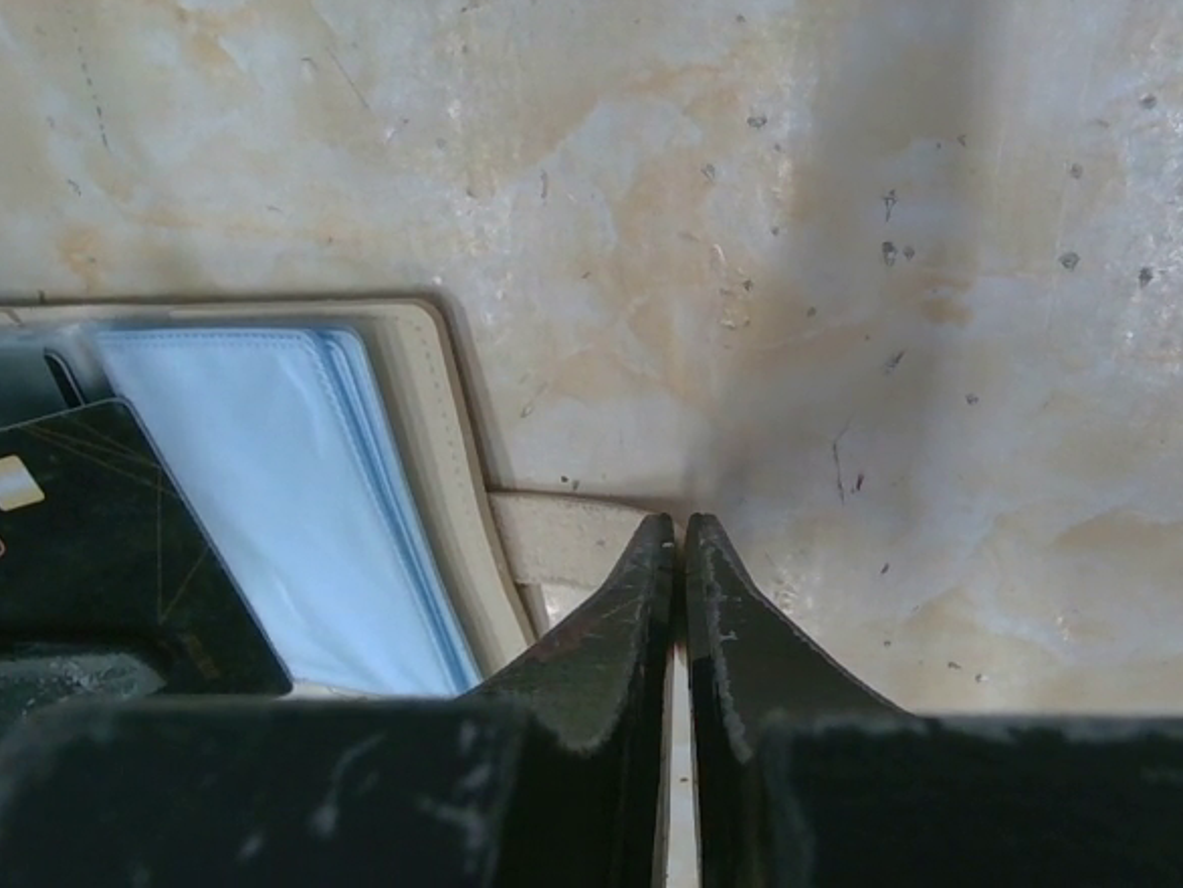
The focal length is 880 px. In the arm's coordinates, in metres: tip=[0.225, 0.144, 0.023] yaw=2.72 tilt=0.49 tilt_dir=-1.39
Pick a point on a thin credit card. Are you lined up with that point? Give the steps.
Thin credit card: pixel (31, 519)
Where the gripper would land: (703, 493)
Error right in the image: about -0.139 m
Error up in the image: about -0.017 m
Image right, in the arm's axes = (cos(yaw), sin(yaw)) = (cos(2.72), sin(2.72)) = (-0.912, 0.409)
Image up, in the arm's axes = (-sin(yaw), cos(yaw)) = (-0.409, -0.912)
Move = error right * image right + error up * image up = -0.139 * (-0.912, 0.409) + (-0.017) * (-0.409, -0.912) = (0.134, -0.041) m
Goal = tip + move = (0.225, 0.144) + (0.134, -0.041) = (0.359, 0.103) m
Distance to move = sqrt(0.134^2 + (-0.041)^2) = 0.140 m
Lined up (within 0.02 m)? 0.140 >= 0.02, so no
